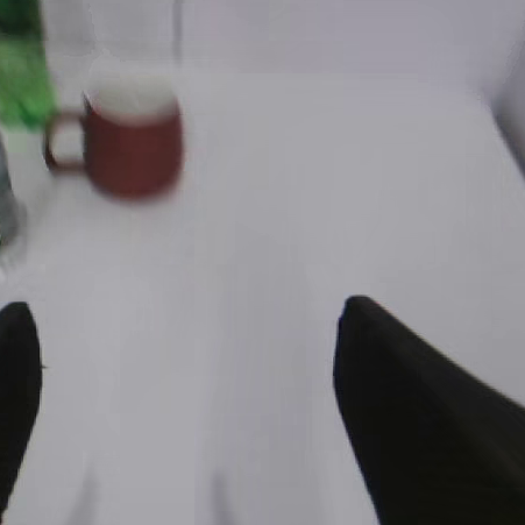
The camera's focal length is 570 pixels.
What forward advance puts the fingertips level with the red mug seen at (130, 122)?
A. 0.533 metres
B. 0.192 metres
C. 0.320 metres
C
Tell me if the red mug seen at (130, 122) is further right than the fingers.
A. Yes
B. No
B
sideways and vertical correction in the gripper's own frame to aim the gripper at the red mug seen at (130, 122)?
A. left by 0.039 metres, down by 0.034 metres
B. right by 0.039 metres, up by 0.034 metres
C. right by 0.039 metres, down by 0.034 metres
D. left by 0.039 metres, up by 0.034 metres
A
